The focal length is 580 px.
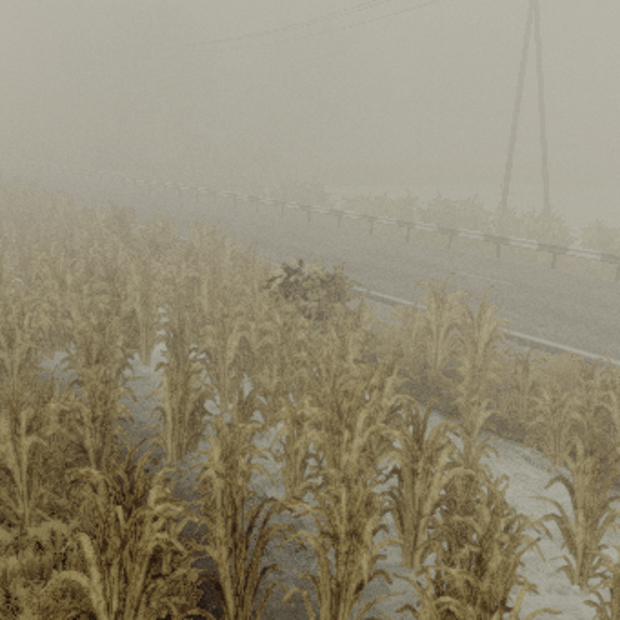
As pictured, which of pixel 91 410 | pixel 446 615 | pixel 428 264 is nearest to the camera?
pixel 446 615

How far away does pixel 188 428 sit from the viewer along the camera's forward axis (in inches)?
326

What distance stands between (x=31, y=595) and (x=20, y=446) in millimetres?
1526

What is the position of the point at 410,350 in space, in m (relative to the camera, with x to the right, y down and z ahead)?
(1.91, 0.74, 11.67)

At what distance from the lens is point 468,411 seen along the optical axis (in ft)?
29.3

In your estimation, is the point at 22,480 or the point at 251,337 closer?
the point at 22,480

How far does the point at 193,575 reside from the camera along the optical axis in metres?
5.63

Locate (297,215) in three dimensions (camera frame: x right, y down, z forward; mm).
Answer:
(-779, -5213, 31270)

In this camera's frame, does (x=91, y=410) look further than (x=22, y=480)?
Yes

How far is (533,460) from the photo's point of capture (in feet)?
30.5

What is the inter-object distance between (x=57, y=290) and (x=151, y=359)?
2424 millimetres

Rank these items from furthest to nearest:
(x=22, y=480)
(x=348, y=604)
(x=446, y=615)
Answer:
(x=22, y=480)
(x=348, y=604)
(x=446, y=615)

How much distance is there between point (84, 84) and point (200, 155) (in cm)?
2889

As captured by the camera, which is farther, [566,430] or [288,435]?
[566,430]

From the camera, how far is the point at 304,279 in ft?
39.6

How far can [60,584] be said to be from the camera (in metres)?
5.77

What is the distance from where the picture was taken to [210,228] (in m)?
17.2
